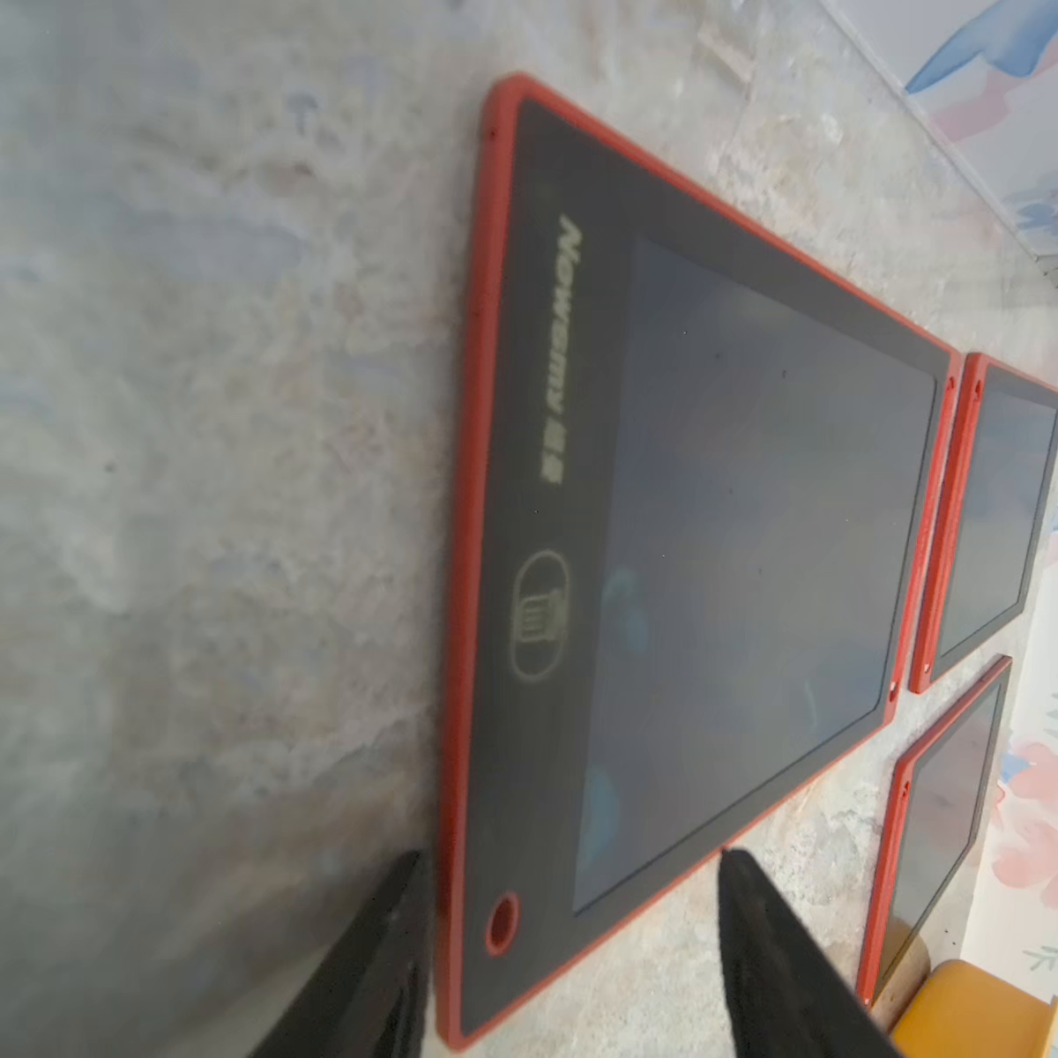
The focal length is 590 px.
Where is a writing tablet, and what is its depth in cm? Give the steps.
Location: (1006, 438)
Edges: (966, 656), (1017, 371)
Span in pixels = sqrt((1017 - 966)^2 + (656 - 371)^2) = 290 px
Real span ≈ 14.3 cm
Depth = focal length * real span / span in pixels = 590 * 14.3 / 290 = 29.1 cm
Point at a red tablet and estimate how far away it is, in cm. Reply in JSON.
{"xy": [706, 416], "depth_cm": 12.6}
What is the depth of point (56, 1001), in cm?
6.5
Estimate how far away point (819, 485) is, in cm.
17.2
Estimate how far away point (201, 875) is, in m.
0.074
